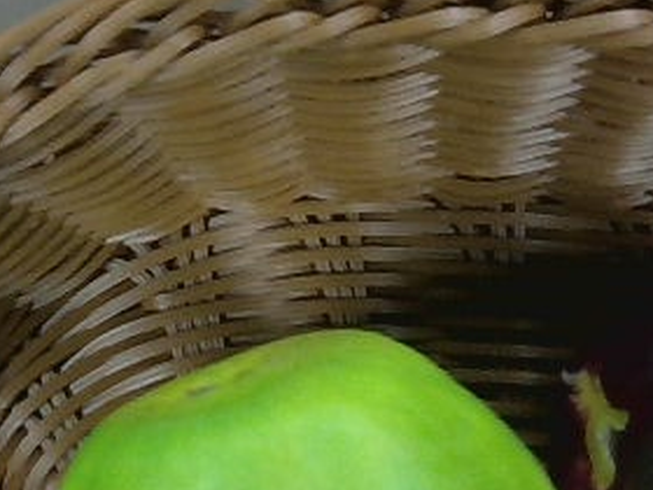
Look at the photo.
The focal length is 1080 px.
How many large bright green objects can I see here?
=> Just one.
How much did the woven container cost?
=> The photo can't tell me that.
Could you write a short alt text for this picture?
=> Close-up of a smooth, bright green object resting inside a brown woven basket.
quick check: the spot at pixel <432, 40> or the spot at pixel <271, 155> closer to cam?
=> The spot at pixel <432, 40>.
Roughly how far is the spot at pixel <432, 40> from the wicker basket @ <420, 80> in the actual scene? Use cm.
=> 1.4 cm.
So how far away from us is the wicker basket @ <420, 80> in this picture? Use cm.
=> 18.0 cm.
